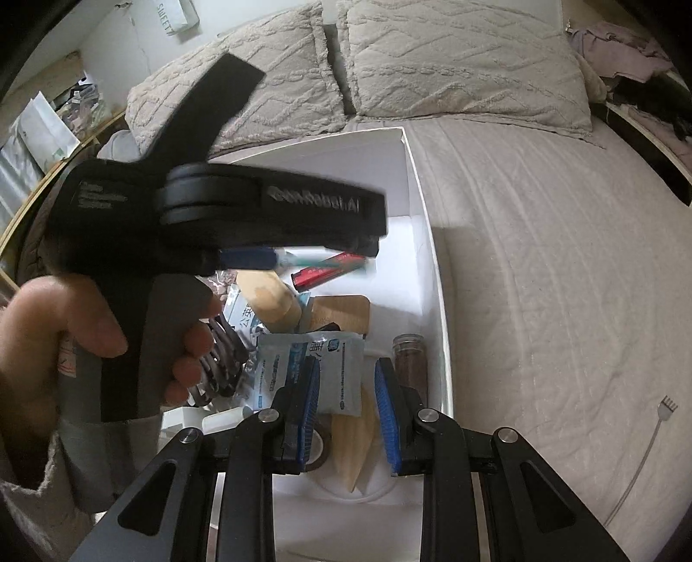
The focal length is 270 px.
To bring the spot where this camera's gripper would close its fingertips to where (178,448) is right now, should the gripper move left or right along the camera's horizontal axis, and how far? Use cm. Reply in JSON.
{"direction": "left", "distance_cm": 4.9}

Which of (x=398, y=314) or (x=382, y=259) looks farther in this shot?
(x=382, y=259)

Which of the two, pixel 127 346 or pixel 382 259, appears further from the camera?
pixel 382 259

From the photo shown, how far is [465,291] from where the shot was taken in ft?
0.815

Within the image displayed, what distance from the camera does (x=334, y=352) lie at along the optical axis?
0.629ft

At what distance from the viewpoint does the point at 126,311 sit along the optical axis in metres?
0.065

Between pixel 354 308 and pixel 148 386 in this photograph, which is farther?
pixel 354 308

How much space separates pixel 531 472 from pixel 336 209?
10.3cm

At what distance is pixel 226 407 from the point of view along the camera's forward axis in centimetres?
20.4

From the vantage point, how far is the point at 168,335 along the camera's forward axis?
8.4 centimetres

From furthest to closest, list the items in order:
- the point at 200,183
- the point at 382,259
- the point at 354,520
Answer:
the point at 382,259 > the point at 354,520 > the point at 200,183

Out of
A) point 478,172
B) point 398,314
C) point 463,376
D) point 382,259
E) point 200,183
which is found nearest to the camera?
point 200,183

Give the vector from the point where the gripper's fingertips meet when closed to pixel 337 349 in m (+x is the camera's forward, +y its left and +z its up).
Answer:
(0.063, 0.009, -0.001)

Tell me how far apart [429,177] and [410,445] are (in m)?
0.387

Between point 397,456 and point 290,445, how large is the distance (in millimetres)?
31

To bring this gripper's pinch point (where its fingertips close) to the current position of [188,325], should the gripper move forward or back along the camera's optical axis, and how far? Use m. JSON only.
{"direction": "back", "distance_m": 0.034}

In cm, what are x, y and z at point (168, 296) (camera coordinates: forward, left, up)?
(8.2, 6.6, 0.0)

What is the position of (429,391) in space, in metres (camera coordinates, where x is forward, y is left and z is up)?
(0.179, -0.059, -0.068)

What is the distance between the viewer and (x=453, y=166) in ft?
1.217

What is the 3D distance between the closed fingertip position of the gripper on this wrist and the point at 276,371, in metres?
0.090

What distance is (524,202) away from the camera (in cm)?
30.0

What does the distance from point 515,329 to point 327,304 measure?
0.595 feet

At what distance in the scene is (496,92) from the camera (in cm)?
40.7

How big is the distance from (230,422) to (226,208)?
176 millimetres

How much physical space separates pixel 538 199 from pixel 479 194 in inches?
3.81

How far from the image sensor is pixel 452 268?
0.267 meters

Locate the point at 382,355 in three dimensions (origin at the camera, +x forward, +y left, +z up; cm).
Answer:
(21.4, -2.8, -4.7)
